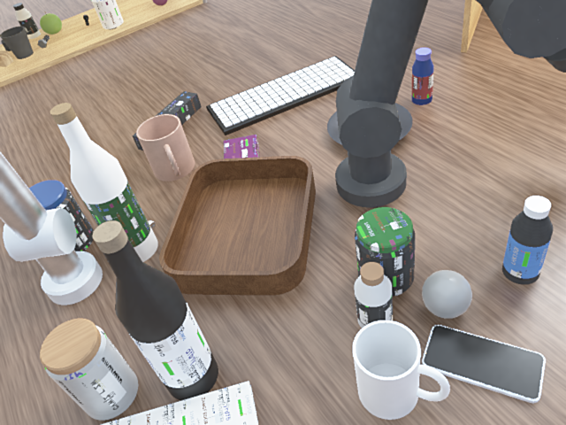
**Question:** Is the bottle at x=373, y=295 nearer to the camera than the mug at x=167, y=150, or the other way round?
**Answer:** bottle

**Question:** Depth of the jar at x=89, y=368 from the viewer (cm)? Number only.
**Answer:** 61.3

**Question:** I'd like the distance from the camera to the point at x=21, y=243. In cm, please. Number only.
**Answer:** 76.3

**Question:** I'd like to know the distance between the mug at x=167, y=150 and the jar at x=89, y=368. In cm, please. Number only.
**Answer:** 47.5

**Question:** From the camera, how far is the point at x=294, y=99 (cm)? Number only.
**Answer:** 116.3

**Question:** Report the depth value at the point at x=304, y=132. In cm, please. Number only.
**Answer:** 109.2

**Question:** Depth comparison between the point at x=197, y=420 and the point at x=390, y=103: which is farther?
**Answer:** point at x=390, y=103

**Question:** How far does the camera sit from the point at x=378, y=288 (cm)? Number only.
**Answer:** 66.0

